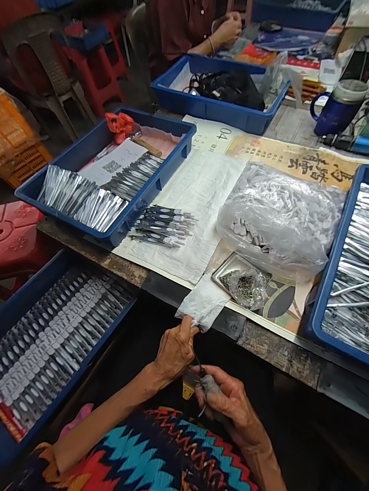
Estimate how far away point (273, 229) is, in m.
0.405
